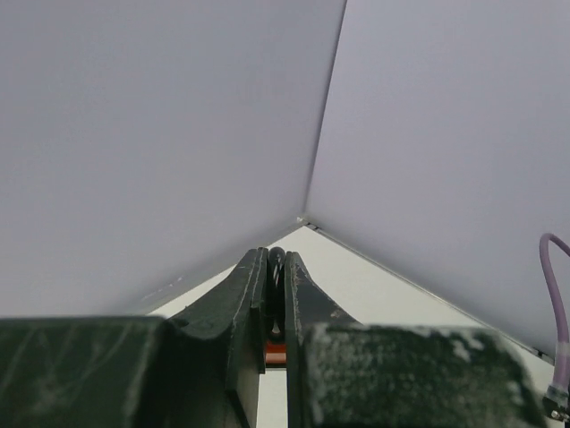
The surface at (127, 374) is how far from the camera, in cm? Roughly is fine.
3
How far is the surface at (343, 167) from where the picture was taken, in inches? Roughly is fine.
37
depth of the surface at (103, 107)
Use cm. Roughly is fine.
49
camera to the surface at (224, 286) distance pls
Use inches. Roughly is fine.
4
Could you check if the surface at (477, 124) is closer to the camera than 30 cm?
No.
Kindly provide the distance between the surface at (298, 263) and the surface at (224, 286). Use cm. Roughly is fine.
3
